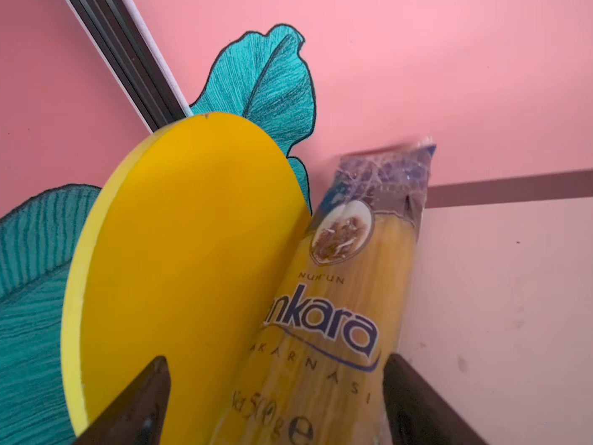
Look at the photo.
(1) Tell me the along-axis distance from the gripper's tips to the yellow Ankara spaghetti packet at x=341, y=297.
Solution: 0.052 m.
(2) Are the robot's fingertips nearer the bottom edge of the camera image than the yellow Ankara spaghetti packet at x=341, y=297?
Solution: Yes.
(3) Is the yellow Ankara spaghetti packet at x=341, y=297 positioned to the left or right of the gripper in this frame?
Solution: Right.
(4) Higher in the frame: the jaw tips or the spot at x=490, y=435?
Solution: The jaw tips.
